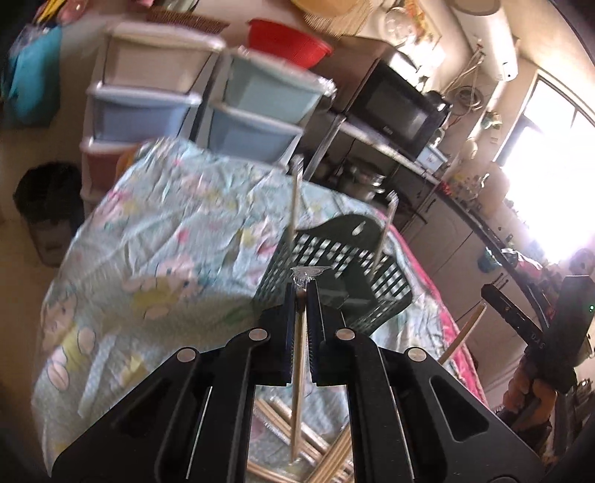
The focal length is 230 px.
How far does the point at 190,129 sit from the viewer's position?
586mm

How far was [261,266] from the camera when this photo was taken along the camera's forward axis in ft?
1.119

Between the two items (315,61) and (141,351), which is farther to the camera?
(315,61)

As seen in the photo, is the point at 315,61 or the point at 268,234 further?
the point at 315,61

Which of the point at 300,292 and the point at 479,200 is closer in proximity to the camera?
the point at 300,292

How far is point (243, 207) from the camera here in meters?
0.436

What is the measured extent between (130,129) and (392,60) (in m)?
0.879

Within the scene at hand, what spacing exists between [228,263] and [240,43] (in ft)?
2.703

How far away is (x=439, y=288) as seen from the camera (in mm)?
1445

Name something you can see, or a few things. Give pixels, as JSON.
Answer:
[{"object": "dark green perforated utensil basket", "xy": [335, 268]}, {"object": "wrapped chopstick", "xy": [298, 375]}]

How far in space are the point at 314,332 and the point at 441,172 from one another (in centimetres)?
190.5

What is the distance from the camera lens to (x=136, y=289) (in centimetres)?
21.2

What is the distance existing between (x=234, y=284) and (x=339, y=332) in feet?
0.773

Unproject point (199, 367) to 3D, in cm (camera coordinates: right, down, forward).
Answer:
(-3.3, 4.4, 6.3)

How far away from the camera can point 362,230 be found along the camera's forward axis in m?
0.266

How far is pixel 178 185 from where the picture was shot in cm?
39.0

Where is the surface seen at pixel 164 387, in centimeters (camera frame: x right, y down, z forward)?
(-4.0, 4.6, 5.0)

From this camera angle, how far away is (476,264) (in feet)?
3.992
